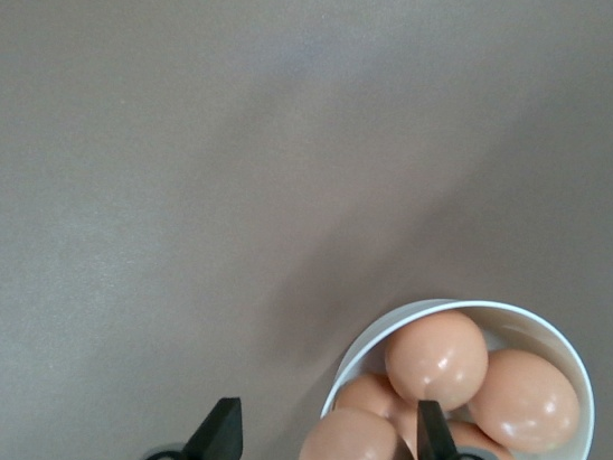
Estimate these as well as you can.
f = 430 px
In camera coordinates, the bowl has a depth of 19 cm.
The egg at x=436, y=355 has a width of 4 cm.
Relative to the camera, the egg at x=436, y=355 sits at a depth of 17 cm.
